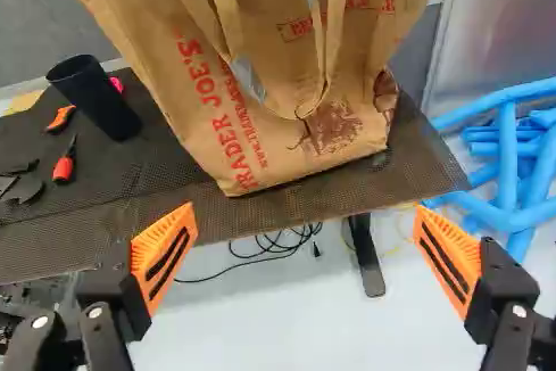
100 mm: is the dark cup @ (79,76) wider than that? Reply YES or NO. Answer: NO
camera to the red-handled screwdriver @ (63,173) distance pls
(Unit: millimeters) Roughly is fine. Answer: 525
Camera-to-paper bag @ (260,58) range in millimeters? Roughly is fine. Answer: 333
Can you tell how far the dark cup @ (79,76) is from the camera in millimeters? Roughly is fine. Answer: 472
